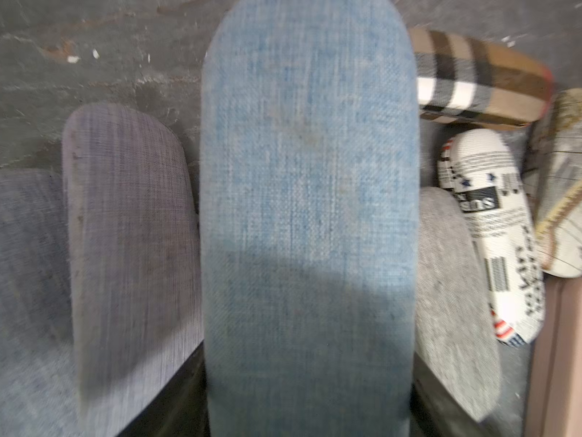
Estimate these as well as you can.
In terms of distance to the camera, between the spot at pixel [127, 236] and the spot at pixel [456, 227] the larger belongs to the spot at pixel [456, 227].
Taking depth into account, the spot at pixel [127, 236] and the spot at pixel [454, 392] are 8.8 inches apart.
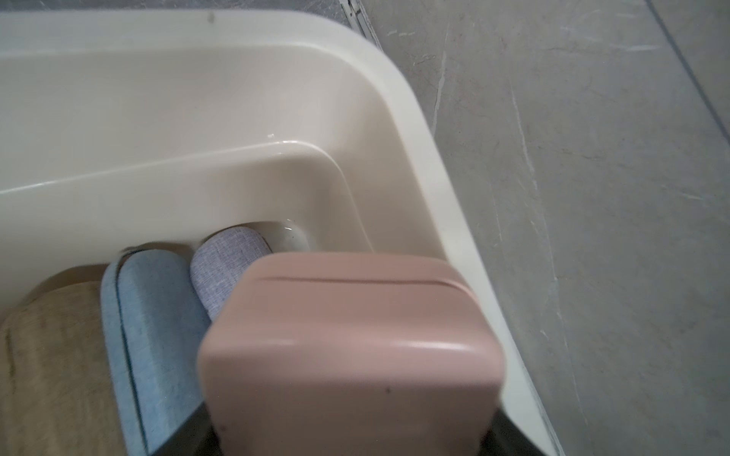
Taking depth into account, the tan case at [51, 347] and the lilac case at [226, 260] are 3.6 inches apart.
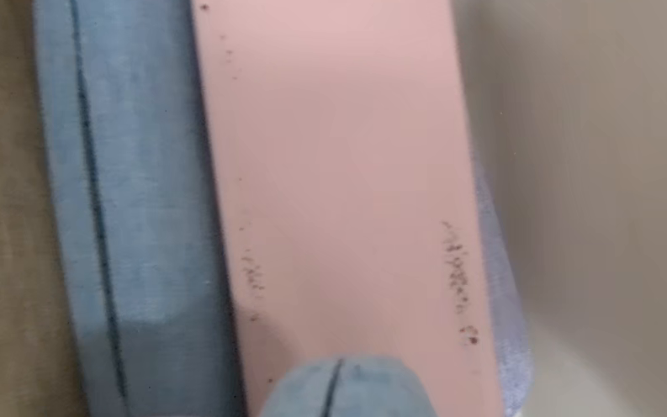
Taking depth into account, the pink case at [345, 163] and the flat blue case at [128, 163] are 2.0 inches apart.
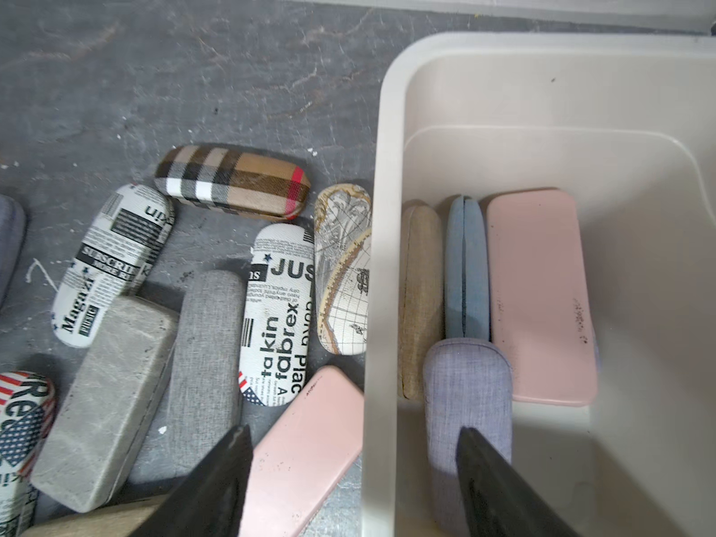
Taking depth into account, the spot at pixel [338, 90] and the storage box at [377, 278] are 12.2 inches apart.
